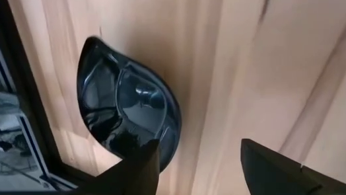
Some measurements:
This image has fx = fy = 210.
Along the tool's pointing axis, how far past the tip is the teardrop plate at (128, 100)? ~49 mm
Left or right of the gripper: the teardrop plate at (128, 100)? Left
